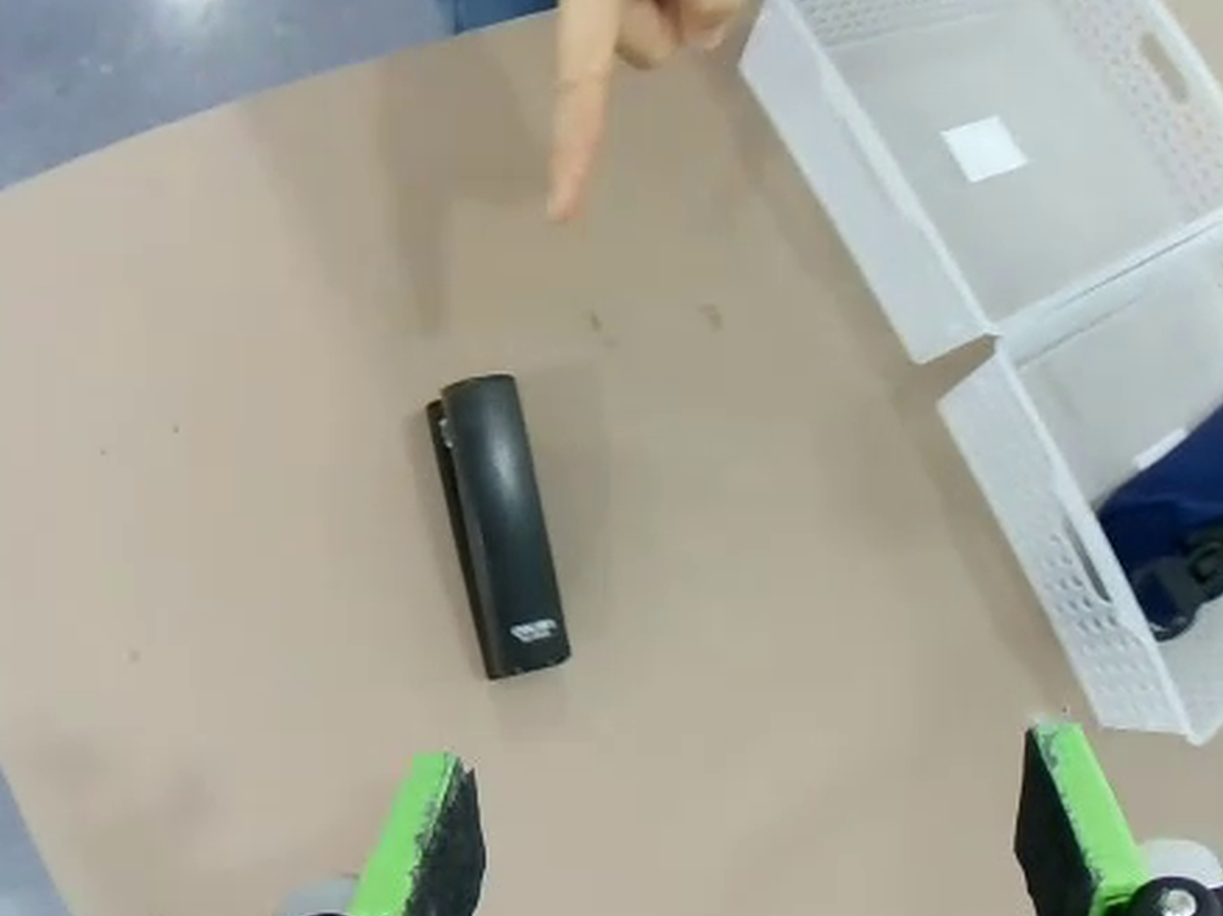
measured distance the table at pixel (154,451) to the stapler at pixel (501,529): 0.152 metres
